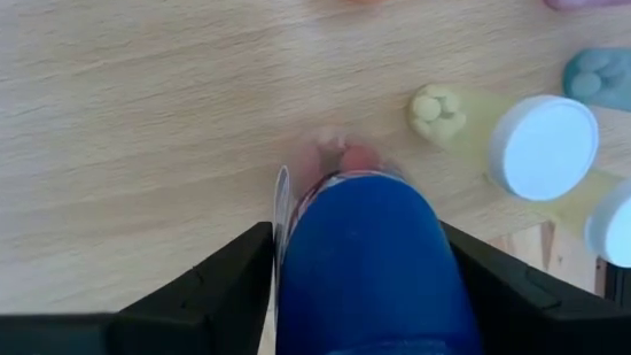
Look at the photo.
Toward the wider blue bottle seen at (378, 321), the white cap seen at (543, 144) must move in the image in this vertical direction: down.
Horizontally in the image, the wider blue bottle is, relative to the white cap seen at (543, 144), to the left.
